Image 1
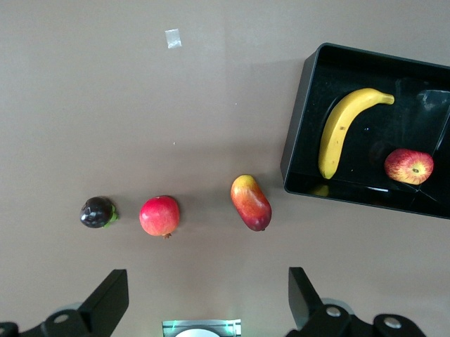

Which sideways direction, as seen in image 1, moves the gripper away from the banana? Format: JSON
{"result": "left"}
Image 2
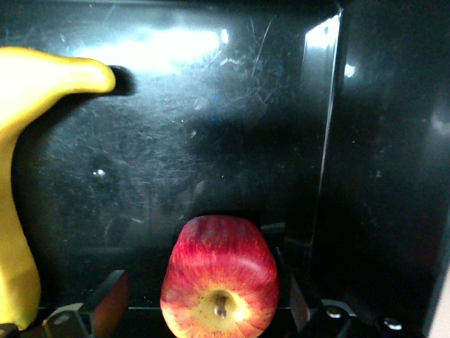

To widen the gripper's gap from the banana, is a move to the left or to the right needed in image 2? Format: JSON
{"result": "right"}
